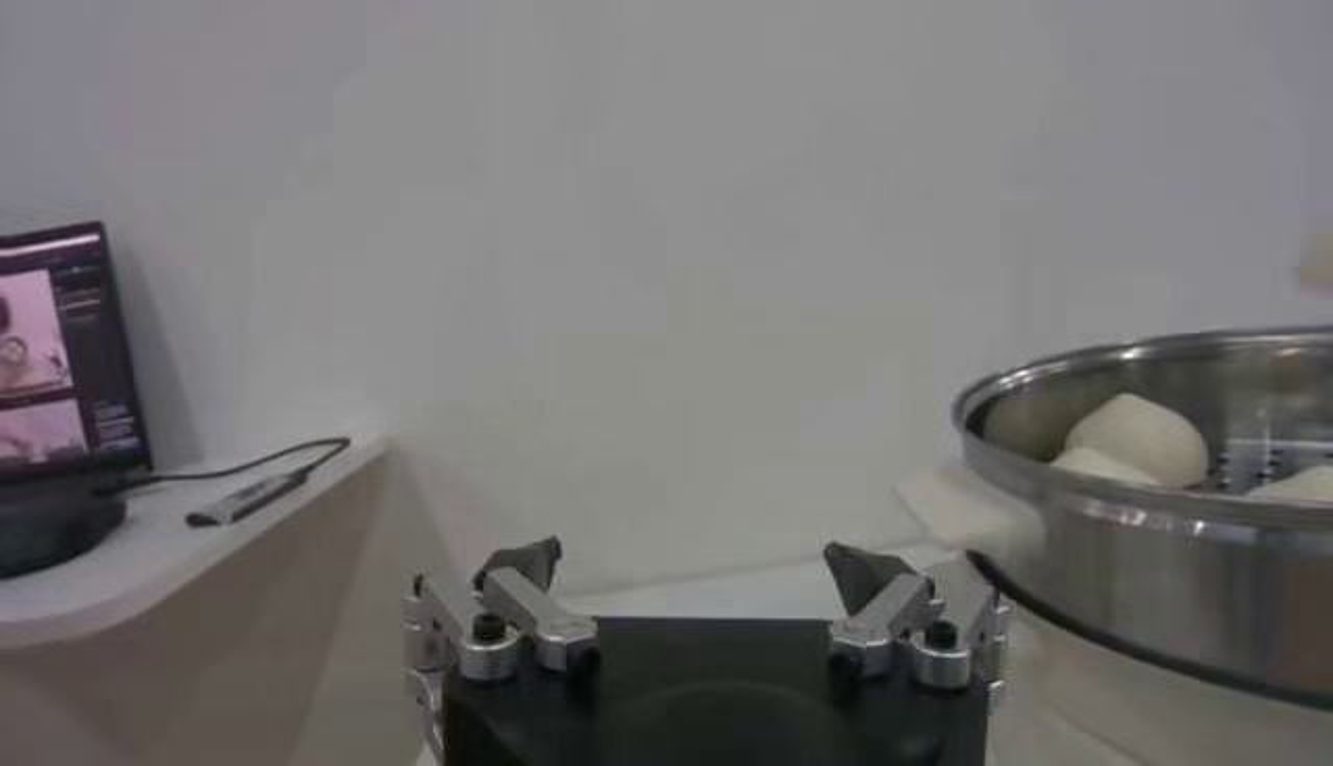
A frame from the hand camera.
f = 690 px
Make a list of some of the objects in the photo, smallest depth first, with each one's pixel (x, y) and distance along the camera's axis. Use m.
- metal steamer pot: [1211, 581], 0.244 m
- white steamed bun: [1088, 461], 0.387 m
- black monitor: [69, 404], 0.665 m

